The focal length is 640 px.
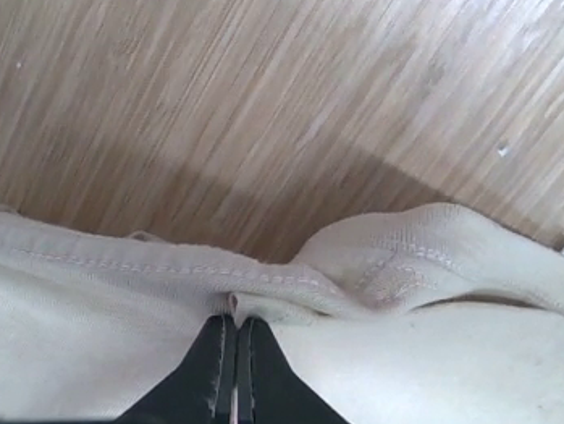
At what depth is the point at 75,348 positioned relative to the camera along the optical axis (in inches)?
8.63

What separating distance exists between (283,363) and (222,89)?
10.3 cm

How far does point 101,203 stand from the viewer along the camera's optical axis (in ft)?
0.66

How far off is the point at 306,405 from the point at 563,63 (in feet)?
0.50

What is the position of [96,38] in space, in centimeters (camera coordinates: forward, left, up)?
(18.2, 5.3, 4.9)

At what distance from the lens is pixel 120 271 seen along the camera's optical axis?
19.5 centimetres

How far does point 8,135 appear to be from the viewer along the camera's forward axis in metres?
0.19

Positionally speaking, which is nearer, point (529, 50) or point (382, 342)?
point (529, 50)

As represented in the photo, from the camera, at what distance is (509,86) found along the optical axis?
20.0cm

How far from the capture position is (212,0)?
0.594 ft

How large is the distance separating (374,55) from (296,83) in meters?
0.02

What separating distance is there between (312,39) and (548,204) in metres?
0.10

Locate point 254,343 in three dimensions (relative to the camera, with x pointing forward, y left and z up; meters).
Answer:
(0.125, 0.006, -0.026)

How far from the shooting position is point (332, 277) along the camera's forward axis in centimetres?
21.8

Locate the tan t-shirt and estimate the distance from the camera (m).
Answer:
(55, 342), 0.218 m

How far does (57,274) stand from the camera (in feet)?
0.66

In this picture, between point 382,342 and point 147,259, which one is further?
point 382,342
